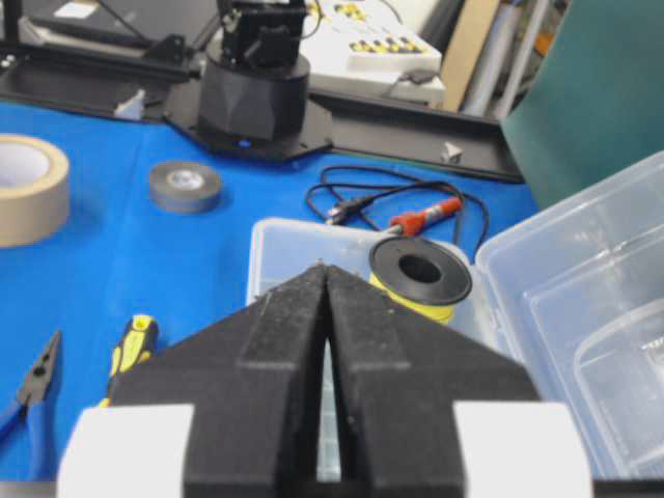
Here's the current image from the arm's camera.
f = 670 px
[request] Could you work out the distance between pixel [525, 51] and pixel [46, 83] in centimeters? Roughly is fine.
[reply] 185 cm
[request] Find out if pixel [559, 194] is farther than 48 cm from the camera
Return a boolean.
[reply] True
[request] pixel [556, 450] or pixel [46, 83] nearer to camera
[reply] Pixel [556, 450]
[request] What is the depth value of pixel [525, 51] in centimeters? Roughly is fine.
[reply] 228 cm
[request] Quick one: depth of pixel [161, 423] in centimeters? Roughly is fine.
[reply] 8 cm
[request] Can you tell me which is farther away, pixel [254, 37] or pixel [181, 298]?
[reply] Pixel [254, 37]
